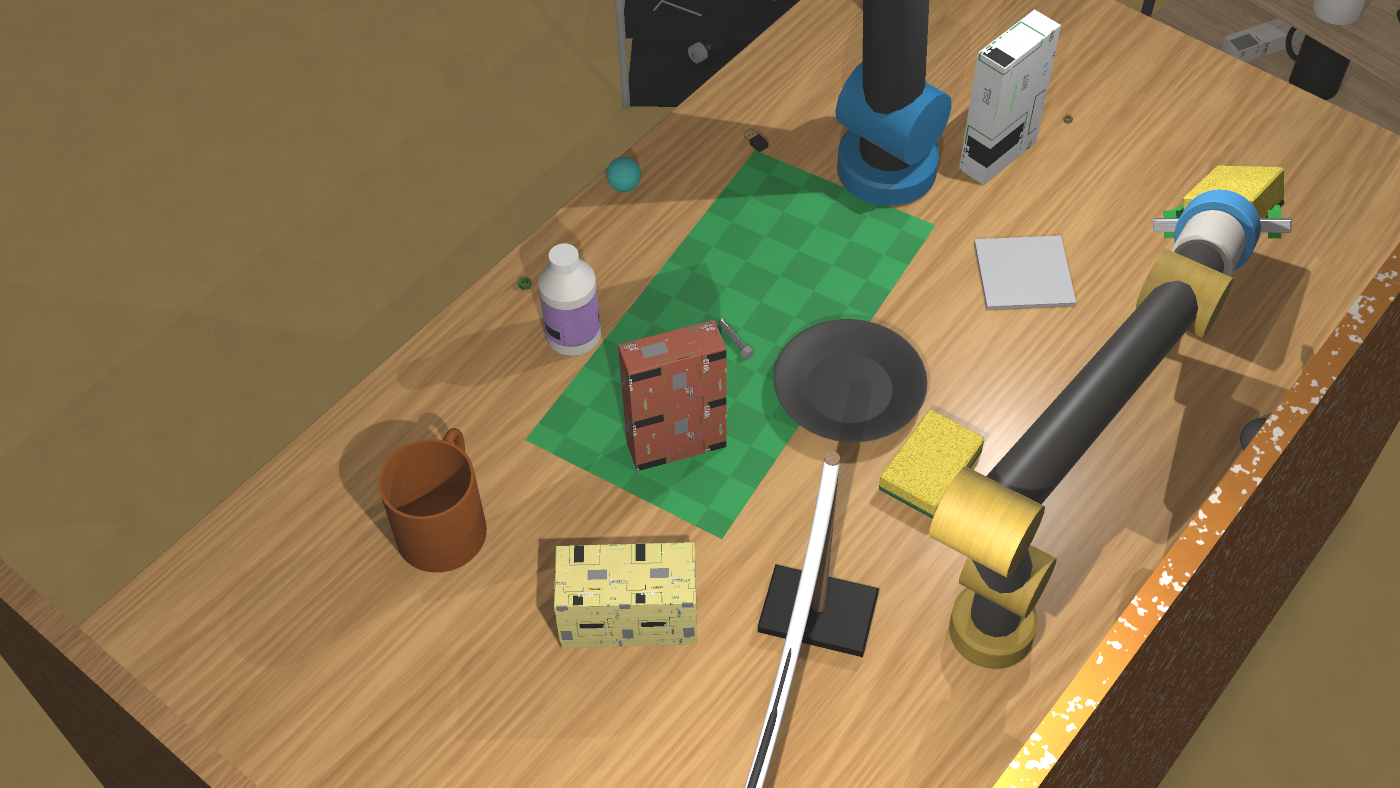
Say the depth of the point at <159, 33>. Approximately 3.05 meters
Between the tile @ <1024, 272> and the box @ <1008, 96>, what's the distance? Approximately 0.19 meters
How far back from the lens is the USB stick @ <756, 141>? Approximately 1.91 meters
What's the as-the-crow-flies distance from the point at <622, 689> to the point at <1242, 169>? Approximately 0.84 meters
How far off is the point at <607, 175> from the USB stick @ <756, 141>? Approximately 0.18 meters
